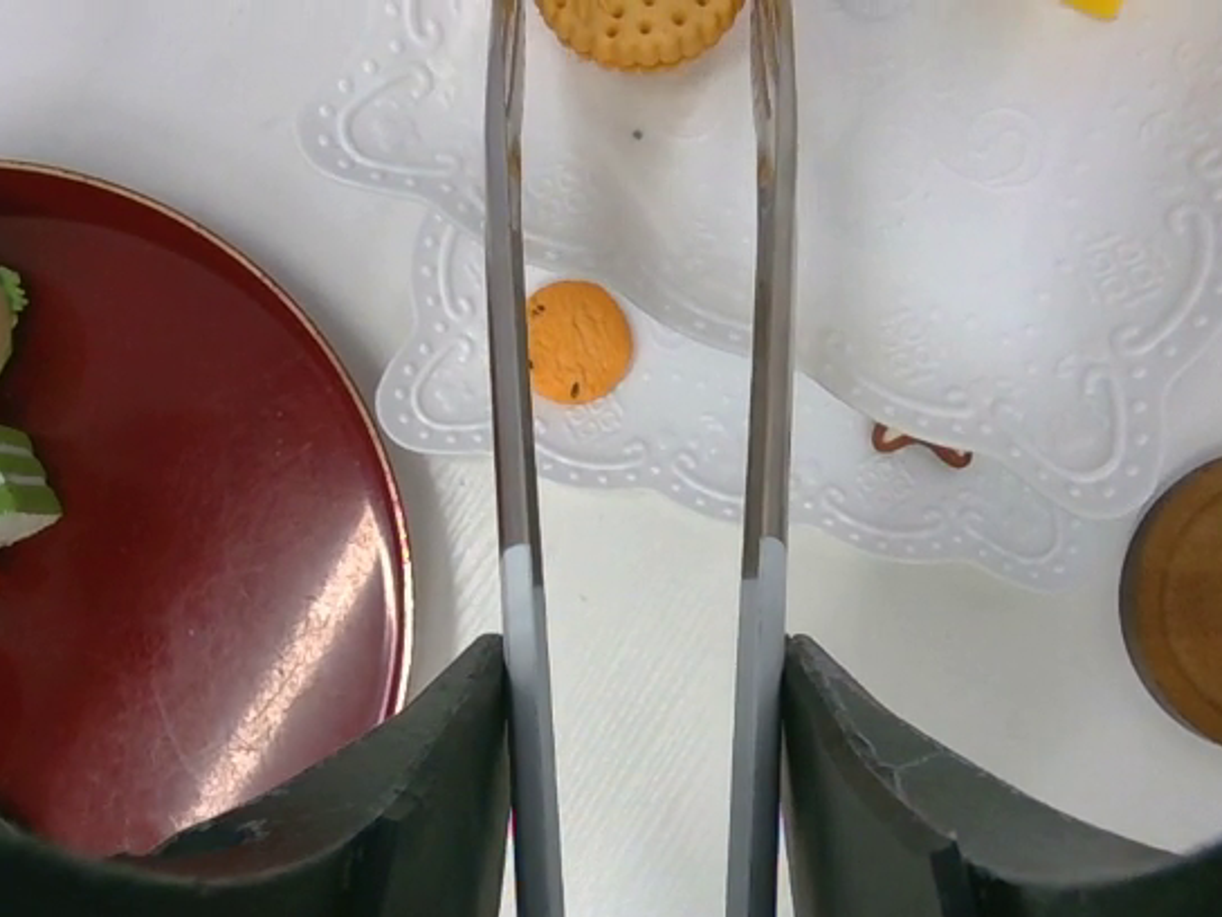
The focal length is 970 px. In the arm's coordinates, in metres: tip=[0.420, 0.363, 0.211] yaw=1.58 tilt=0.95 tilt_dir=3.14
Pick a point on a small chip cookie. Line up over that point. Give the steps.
Small chip cookie: pixel (578, 320)
Going straight down, the gripper lands at: (642, 626)
Offset right in the picture ≈ -0.022 m
Offset up in the picture ≈ 0.106 m
Picture right, in the arm's axes = (cos(yaw), sin(yaw)) = (cos(1.58), sin(1.58)) = (-0.009, 1.000)
Picture up, in the arm's axes = (-sin(yaw), cos(yaw)) = (-1.000, -0.009)
Move = offset right * picture right + offset up * picture up = -0.022 * (-0.009, 1.000) + 0.106 * (-1.000, -0.009) = (-0.106, -0.023) m
New position = tip + move = (0.420, 0.363) + (-0.106, -0.023) = (0.314, 0.340) m
Length of the move = sqrt((-0.106)^2 + (-0.023)^2) = 0.108 m
Lined up before the move (within 0.02 m)? 0.108 >= 0.02, so no
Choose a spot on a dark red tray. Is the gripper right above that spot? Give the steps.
Dark red tray: pixel (180, 652)
Going straight down, the gripper lands at: (642, 626)
Offset right in the picture ≈ -0.162 m
Offset up in the picture ≈ -0.010 m
Picture right, in the arm's axes = (cos(yaw), sin(yaw)) = (cos(1.58), sin(1.58)) = (-0.009, 1.000)
Picture up, in the arm's axes = (-sin(yaw), cos(yaw)) = (-1.000, -0.009)
Move = offset right * picture right + offset up * picture up = -0.162 * (-0.009, 1.000) + (-0.010) * (-1.000, -0.009) = (0.011, -0.162) m
New position = tip + move = (0.420, 0.363) + (0.011, -0.162) = (0.431, 0.201) m
Length of the move = sqrt(0.011^2 + (-0.162)^2) = 0.162 m
Lined up (within 0.02 m)? 0.162 >= 0.02, so no
